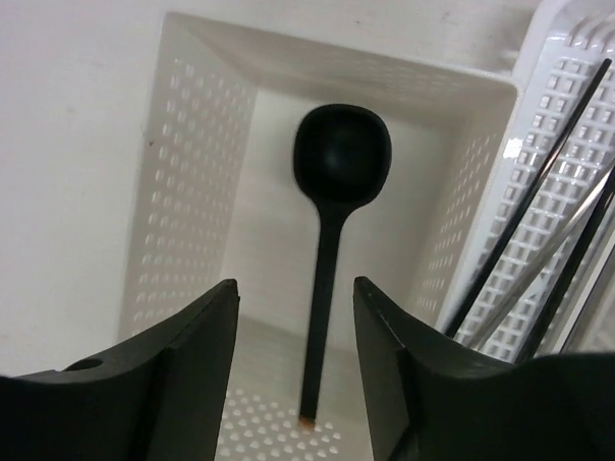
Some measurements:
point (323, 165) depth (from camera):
19.4 cm
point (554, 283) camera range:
21.1 cm
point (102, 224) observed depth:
27.1 cm
